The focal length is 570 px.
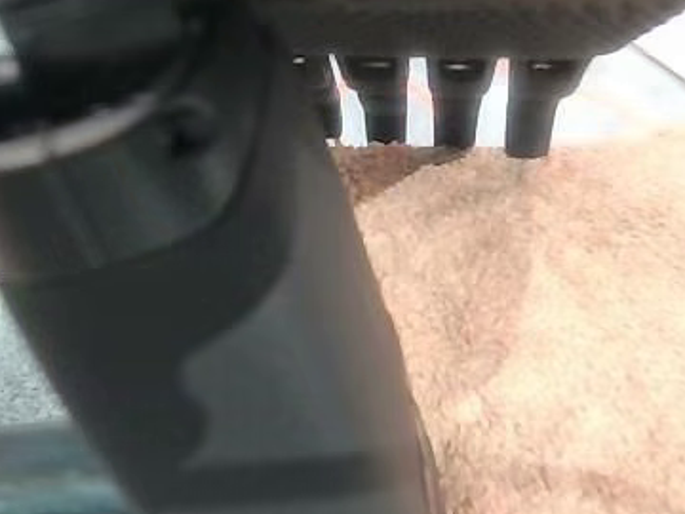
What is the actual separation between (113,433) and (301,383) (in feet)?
0.068

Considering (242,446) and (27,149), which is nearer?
(27,149)

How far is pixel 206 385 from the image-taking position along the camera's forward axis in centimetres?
6.7

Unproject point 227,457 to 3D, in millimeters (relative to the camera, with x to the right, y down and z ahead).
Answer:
(-13, 24, 74)

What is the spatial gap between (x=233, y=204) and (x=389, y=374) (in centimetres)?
4.0

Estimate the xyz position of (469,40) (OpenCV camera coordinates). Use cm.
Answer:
(1.8, -3.1, 7.7)

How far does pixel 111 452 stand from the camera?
71 millimetres

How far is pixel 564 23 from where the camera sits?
6.6cm

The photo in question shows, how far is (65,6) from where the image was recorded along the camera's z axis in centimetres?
5.2

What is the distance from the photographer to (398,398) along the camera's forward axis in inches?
3.53

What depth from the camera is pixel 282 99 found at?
6.4cm

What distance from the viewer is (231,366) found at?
0.218ft

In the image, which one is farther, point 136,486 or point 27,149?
point 136,486

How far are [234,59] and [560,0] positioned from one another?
0.035m

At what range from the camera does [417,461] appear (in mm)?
97

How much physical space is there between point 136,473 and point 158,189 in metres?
0.037

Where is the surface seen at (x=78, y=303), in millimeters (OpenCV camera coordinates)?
(-24, 4, 58)

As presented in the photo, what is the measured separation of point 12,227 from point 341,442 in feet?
0.157

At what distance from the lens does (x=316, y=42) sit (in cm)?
7.6

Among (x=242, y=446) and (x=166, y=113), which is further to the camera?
(x=242, y=446)

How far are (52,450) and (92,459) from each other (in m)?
0.012
